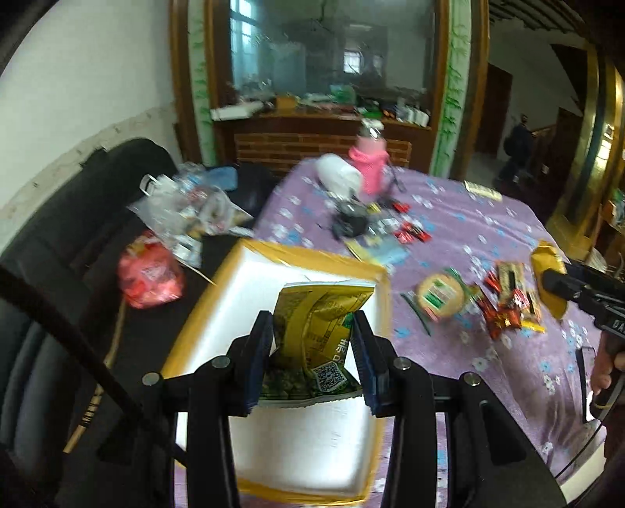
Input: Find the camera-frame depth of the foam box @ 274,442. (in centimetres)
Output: 19.9 centimetres
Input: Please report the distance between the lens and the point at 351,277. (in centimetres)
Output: 37.0 centimetres
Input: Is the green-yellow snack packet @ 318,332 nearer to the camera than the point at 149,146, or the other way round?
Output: the green-yellow snack packet @ 318,332
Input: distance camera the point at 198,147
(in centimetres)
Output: 137.2 centimetres
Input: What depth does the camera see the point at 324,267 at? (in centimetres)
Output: 36.9 centimetres
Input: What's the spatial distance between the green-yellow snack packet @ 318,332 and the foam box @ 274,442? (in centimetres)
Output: 19.5 centimetres
